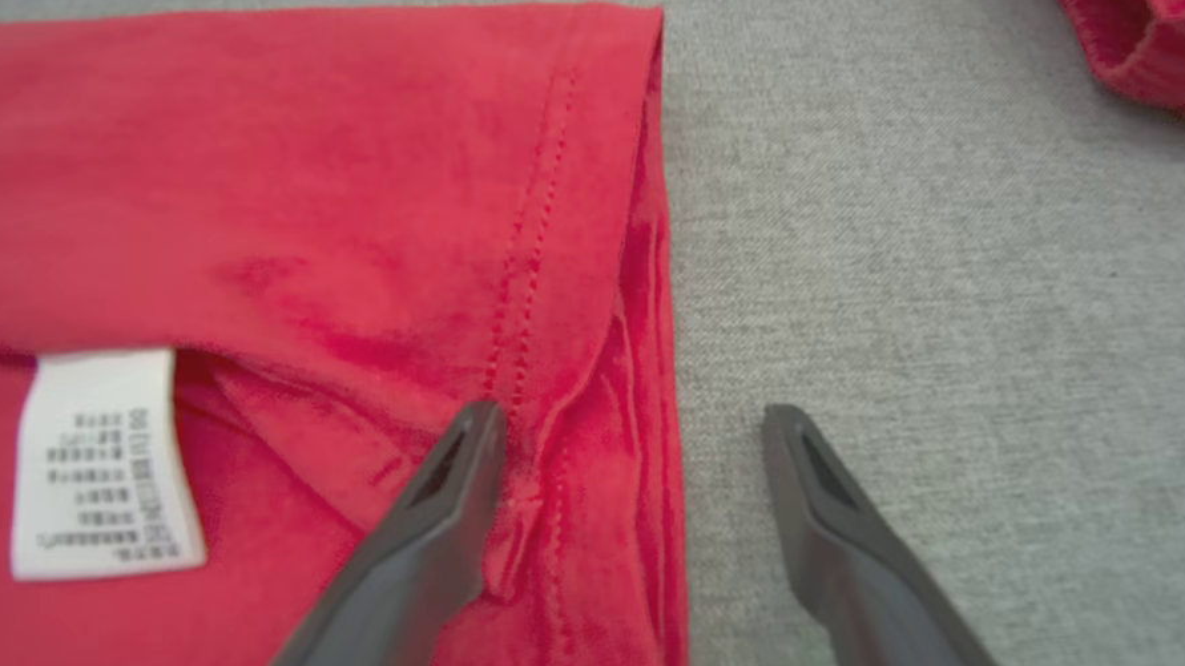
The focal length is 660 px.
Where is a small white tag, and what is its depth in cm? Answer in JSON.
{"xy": [104, 507], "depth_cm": 8.8}
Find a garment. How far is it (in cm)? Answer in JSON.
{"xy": [334, 198], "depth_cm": 11.5}
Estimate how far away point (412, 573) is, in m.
0.07
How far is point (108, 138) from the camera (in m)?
0.12
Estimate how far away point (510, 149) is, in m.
0.12
